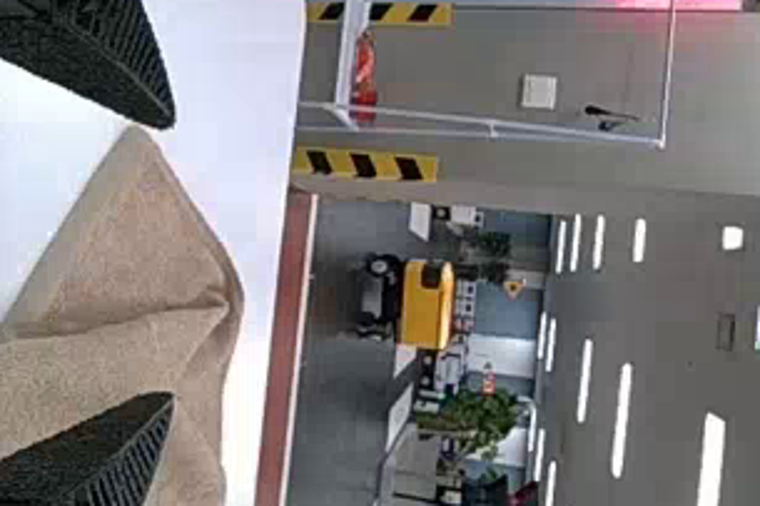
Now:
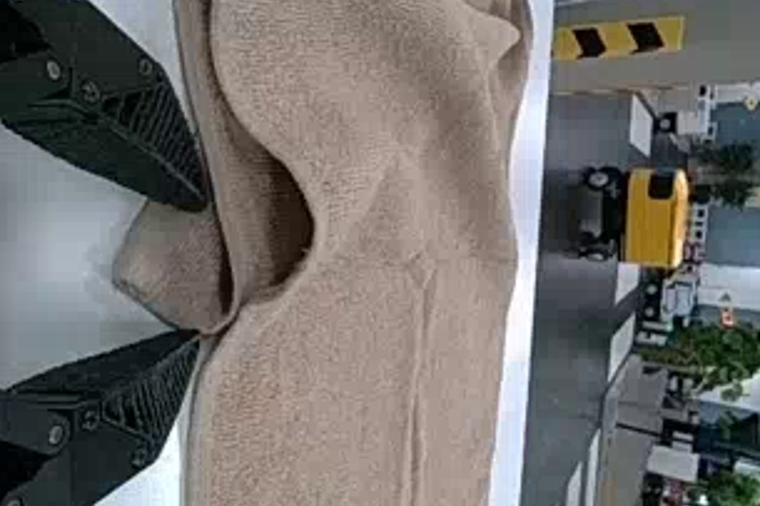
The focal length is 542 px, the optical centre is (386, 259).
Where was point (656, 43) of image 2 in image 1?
[416, 176]
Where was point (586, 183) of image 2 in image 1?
[369, 269]
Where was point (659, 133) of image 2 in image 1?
[436, 220]
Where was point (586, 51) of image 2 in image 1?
[361, 172]
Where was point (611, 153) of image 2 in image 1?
[391, 243]
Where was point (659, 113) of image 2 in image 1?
[436, 204]
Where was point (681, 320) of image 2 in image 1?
[451, 388]
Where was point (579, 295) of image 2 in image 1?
[362, 371]
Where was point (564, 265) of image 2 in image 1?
[348, 345]
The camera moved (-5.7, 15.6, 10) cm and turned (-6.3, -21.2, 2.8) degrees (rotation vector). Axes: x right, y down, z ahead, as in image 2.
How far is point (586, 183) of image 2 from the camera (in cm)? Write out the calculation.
In image 1: (369, 269)
Lens distortion: small
Without the rotation = (369, 269) rotated by (6.3, 21.2, -2.8) degrees = (576, 203)
Disparity in y = 203 - 183 = 20 px
Pixels from centre = 203 - 259 = -56 px
Depth = (focal length * move down - pixels from centre * move ahead) / disparity = (542 * 15.6 - (-56) * 10) / 20 = (8455.2 - (-560)) / 20 = 9015.2 / 20 = 450.8 cm
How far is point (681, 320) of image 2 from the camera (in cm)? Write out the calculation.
In image 1: (451, 388)
Lens distortion: small
Without the rotation = (451, 388) rotated by (6.3, 21.2, -2.8) degrees = (677, 329)
Disparity in y = 329 - 320 = 9 px, too small to triangulate
Estimated depth ≈ 912.7 cm
